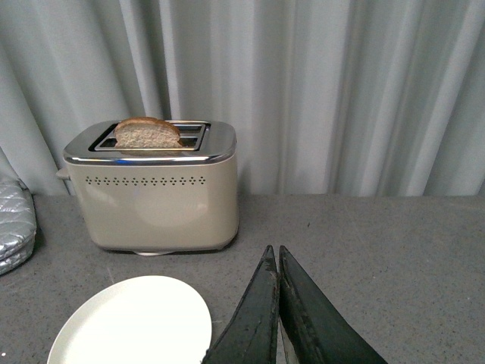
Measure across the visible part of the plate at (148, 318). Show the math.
Physical size ≈ 18.0 cm
Edges: (68, 320), (211, 320)
Size in pixels = 211 - 68 = 143 px
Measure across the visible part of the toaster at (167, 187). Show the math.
Physical size ≈ 24.0 cm
Edges: (73, 187), (236, 187)
Size in pixels = 236 - 73 = 163 px
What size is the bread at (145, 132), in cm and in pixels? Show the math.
Physical size ≈ 9.1 cm
Edges: (114, 132), (179, 132)
Size in pixels = 179 - 114 = 65 px
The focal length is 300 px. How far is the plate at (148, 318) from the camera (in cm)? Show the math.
Distance from the camera = focal length × physical size / size in pixels = 300 × 18.0 / 143 = 37.8 cm
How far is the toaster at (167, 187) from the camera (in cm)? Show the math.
Distance from the camera = focal length × physical size / size in pixels = 300 × 24.0 / 163 = 44.2 cm
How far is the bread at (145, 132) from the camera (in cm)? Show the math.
Distance from the camera = focal length × physical size / size in pixels = 300 × 9.1 / 65 = 42.0 cm
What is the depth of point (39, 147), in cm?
61.6
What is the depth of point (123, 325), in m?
0.391
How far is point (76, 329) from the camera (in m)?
0.377
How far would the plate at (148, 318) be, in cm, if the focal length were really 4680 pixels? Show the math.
Distance from the camera = focal length × physical size / size in pixels = 4680 × 18.0 / 143 = 589.1 cm
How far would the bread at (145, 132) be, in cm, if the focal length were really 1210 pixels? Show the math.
Distance from the camera = focal length × physical size / size in pixels = 1210 × 9.1 / 65 = 169.4 cm
